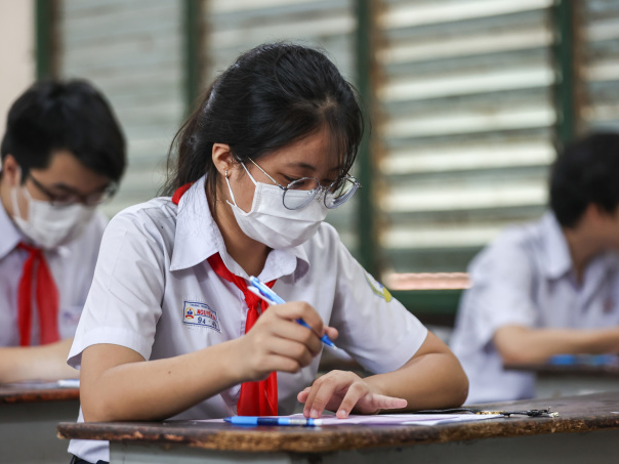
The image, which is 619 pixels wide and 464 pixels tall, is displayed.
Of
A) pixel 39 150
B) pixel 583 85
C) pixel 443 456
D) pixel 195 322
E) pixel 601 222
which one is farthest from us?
pixel 583 85

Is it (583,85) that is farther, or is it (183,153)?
(583,85)

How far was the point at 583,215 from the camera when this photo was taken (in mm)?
6246

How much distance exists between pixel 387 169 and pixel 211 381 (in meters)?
5.69

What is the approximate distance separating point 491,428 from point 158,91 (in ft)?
23.2

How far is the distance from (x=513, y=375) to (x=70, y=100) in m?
2.21

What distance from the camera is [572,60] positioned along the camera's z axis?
7.34 metres

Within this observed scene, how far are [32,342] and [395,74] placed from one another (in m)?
3.48

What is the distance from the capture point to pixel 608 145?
6.18m

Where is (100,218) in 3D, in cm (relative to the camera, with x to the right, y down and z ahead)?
(-69, -4, 572)

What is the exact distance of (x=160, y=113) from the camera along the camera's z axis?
9308mm

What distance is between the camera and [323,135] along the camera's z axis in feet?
10.00

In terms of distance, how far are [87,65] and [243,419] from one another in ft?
24.8

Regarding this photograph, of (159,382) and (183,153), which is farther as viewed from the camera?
(183,153)

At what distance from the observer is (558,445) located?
8.92 feet

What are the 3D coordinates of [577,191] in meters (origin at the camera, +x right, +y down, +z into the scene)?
(0.96, -0.15, 6.22)

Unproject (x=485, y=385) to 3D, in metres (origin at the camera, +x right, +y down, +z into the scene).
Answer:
(0.65, 0.57, 6.40)

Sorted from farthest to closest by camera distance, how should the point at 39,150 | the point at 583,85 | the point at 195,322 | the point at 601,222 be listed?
the point at 583,85, the point at 601,222, the point at 39,150, the point at 195,322

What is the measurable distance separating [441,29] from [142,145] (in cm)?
216

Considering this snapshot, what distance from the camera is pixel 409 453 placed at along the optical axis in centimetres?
234

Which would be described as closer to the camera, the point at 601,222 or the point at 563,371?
the point at 563,371

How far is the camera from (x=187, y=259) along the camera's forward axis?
3.07 meters

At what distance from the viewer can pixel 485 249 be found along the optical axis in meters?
7.62
